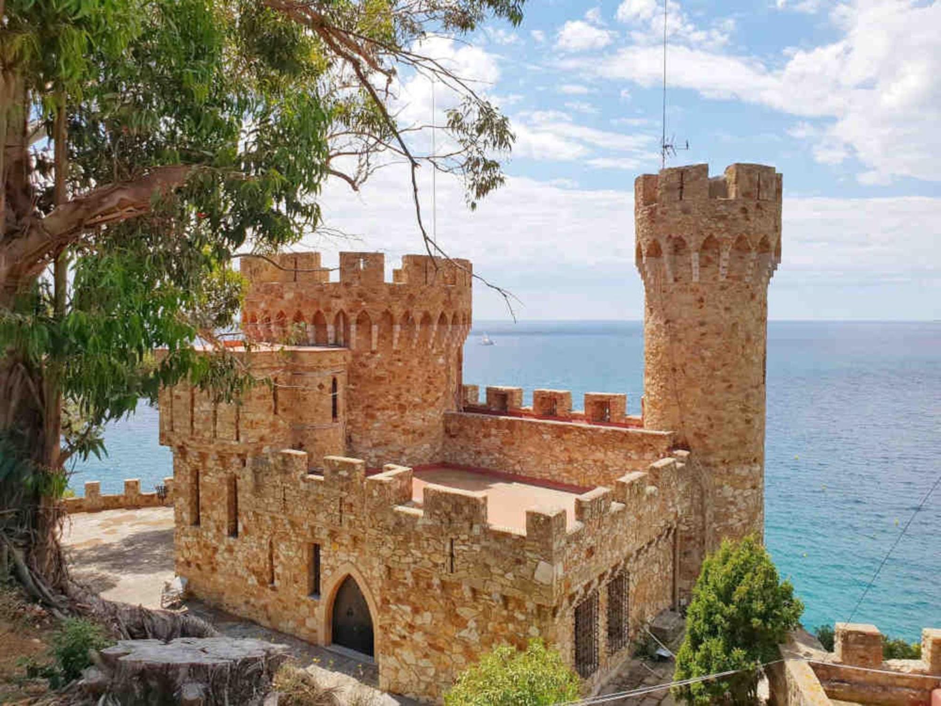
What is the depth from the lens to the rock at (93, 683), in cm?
531.2
